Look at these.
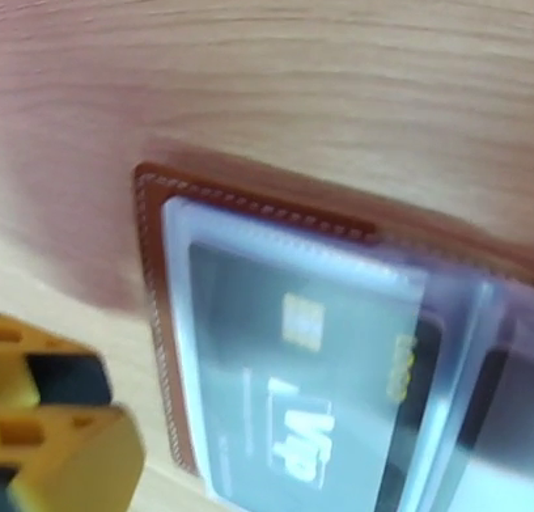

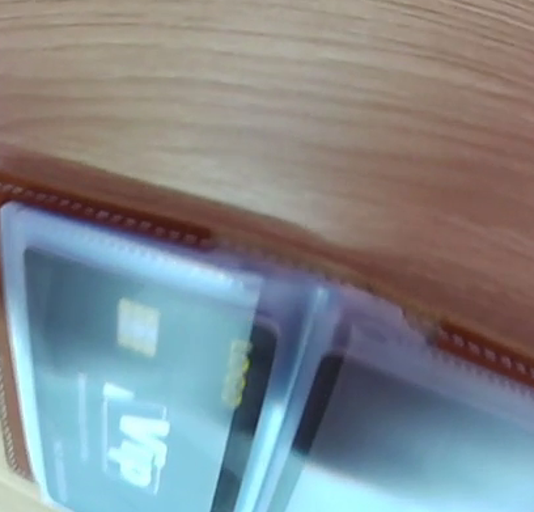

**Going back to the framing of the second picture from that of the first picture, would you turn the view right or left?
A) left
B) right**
B

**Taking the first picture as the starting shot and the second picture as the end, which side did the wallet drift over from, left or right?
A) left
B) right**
B

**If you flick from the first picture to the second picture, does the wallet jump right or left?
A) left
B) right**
A

